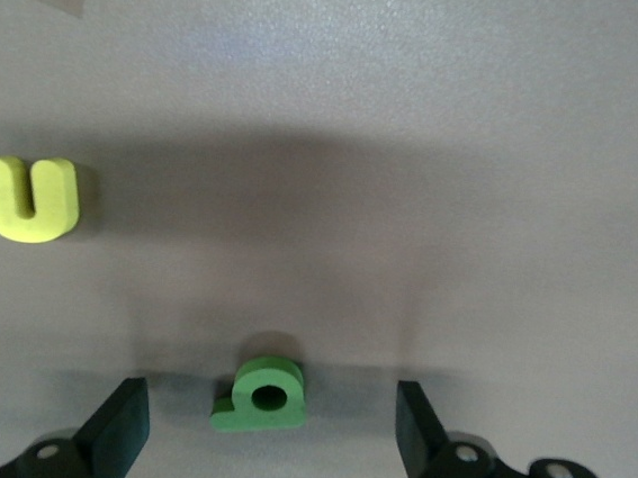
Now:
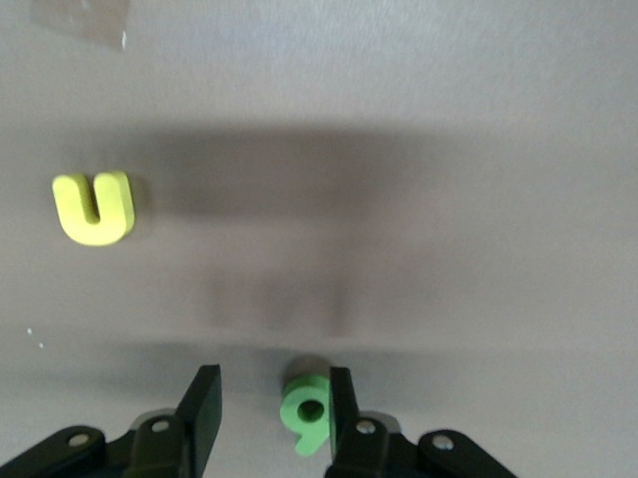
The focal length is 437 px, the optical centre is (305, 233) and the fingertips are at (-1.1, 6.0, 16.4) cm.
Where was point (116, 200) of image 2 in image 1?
[57, 192]
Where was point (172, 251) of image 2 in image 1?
[120, 256]
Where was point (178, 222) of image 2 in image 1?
[130, 224]
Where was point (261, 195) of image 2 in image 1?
[231, 201]
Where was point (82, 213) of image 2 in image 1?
[14, 203]
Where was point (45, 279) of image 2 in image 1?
out of view
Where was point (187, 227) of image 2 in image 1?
[140, 231]
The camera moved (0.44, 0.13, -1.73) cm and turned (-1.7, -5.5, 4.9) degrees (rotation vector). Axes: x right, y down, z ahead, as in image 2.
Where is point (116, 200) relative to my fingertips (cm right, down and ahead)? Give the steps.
Match in image 1: (57, 192)
Lens distortion: small
With the camera's turn undone = (57, 192) rotated by (1.7, 5.5, -4.9) degrees = (106, 200)
Disparity in x = 106 - 116 = -10 px
Pixels from centre = 106 - 305 = -199 px
Depth = (focal length × move right - pixels from centre × move ahead) / disparity = (437 × 0.44 - (-199) × (-1.73)) / (-10) = (192.28 - 344.27) / (-10) = -151.99 / (-10) = 15.2 cm
Right of the camera = (x - centre x) × depth / focal length = (116 - 305) × 15.2 / 437 = -6.6 cm
Down from the camera = (y - centre y) × depth / focal length = (200 - 233) × 15.2 / 437 = -1.1 cm
Offset = (right, down, depth) - fingertips = (-6.6, -1.1, 15.2) - (-1.1, 6.0, 16.4) = (-5.5, -7.1, -1.2) cm
Between the fingers? no
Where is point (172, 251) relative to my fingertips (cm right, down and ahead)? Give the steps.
Match in image 1: (120, 256)
Lens distortion: small
With the camera's turn undone = (120, 256) rotated by (1.7, 5.5, -4.9) degrees = (170, 256)
Disparity in y = 256 - 251 = 5 px, too small to triangulate
Depth ≈ 15.8 cm
Right of the camera = (x - centre x) × depth / focal length = (172 - 305) × 15.8 / 437 = -4.8 cm
Down from the camera = (y - centre y) × depth / focal length = (251 - 233) × 15.8 / 437 = 0.7 cm
Offset = (right, down, depth) - fingertips = (-4.8, 0.7, 15.8) - (-1.1, 6.0, 16.4) = (-3.7, -5.3, -0.6) cm
Between the fingers? no
